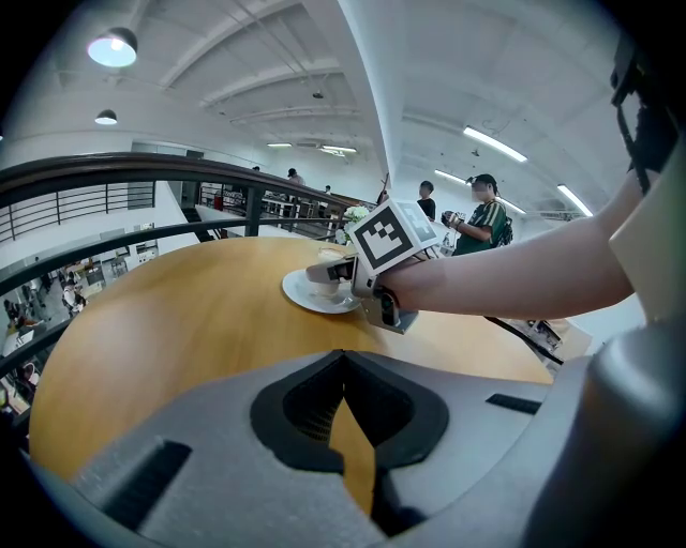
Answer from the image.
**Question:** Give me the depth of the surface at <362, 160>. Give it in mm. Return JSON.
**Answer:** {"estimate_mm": 5019}

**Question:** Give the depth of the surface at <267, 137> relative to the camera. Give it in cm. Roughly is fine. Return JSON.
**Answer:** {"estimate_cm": 495}

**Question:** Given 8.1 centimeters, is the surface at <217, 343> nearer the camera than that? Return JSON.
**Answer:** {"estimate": false}

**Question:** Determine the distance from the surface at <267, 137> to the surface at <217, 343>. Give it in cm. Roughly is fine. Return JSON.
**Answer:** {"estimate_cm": 782}

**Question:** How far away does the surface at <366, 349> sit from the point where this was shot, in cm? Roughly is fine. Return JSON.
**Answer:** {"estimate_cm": 21}

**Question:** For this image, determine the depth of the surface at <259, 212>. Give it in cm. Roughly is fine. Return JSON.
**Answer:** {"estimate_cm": 71}

